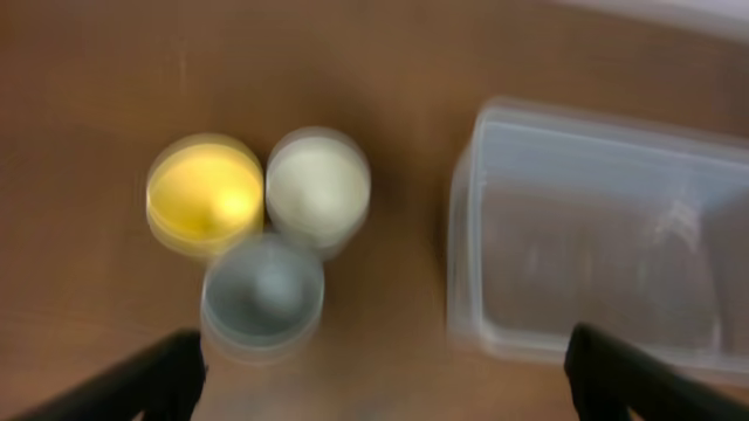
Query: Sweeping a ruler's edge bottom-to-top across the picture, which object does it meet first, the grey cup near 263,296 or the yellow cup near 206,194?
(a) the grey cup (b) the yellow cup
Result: (a) the grey cup
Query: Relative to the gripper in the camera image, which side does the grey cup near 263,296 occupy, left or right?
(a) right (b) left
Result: (b) left
